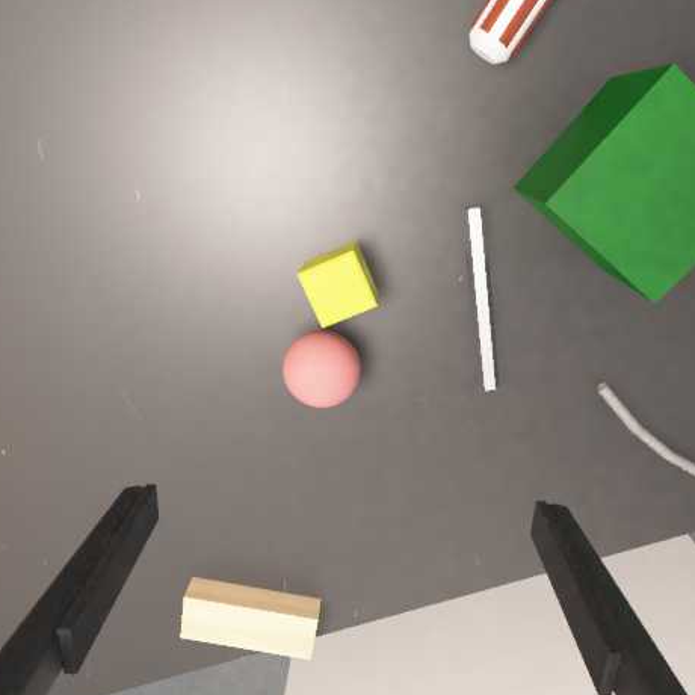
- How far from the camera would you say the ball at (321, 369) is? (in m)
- 0.244 metres
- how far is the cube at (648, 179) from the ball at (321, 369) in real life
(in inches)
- 5.3 inches
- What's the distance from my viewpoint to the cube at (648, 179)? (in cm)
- 19.2 centimetres
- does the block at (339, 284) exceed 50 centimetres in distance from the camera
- no
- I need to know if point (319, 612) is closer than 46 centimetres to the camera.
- yes
